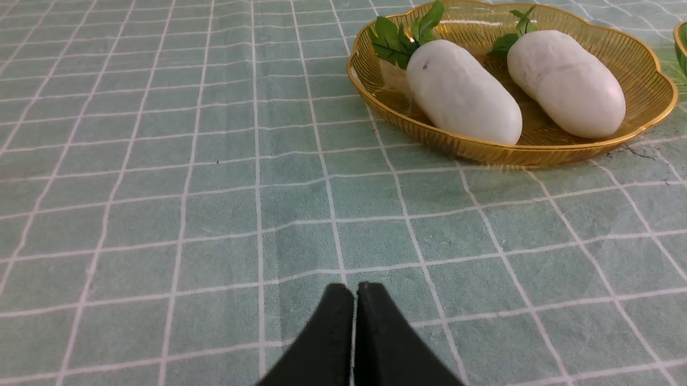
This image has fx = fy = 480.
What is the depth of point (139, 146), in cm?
36.4
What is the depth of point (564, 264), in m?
0.278
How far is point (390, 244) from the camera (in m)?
0.288
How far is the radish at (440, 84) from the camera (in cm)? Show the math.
Actual span ≈ 5.2 cm
Edge pixels: (417, 103), (475, 59)
Span in pixels = √((475 − 417)² + (103 − 59)²) = 73 px
Distance from the camera = focal length × actual span / span in pixels = 480 × 5.2 / 73 = 34.2 cm
